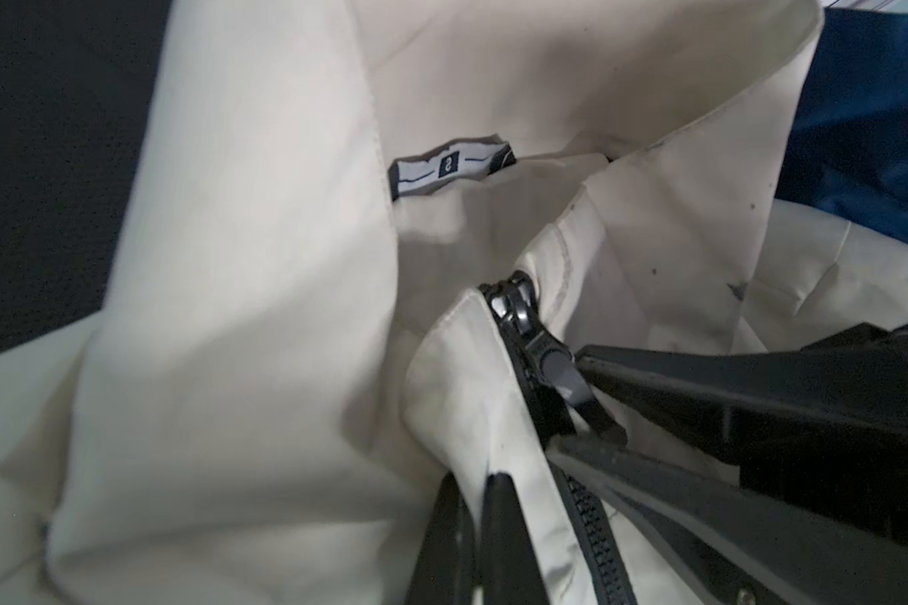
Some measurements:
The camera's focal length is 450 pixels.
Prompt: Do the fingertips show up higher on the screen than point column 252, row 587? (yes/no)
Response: Yes

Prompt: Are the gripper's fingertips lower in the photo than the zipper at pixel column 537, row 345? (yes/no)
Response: Yes

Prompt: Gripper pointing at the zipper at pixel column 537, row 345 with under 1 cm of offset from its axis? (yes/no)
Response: No

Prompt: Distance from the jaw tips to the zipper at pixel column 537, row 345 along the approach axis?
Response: 3.4 cm

